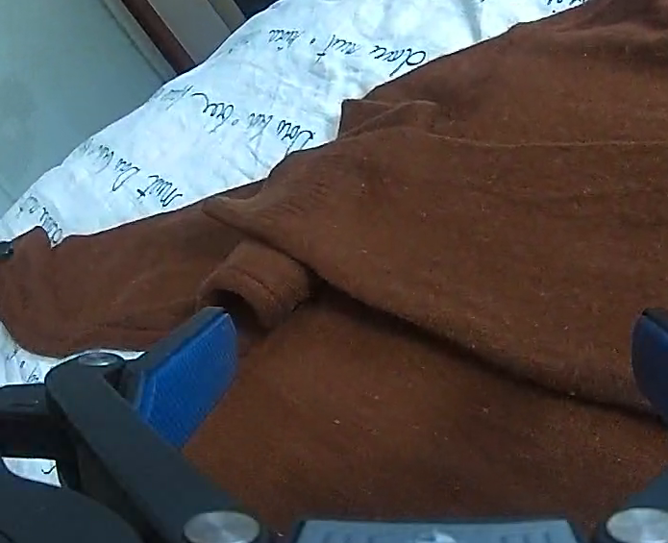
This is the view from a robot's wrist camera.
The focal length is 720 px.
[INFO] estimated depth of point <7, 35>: 93.4 centimetres
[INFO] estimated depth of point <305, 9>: 47.5 centimetres
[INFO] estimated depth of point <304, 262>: 26.9 centimetres
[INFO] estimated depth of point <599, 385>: 18.0 centimetres
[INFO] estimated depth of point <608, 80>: 26.4 centimetres
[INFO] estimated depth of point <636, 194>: 21.8 centimetres
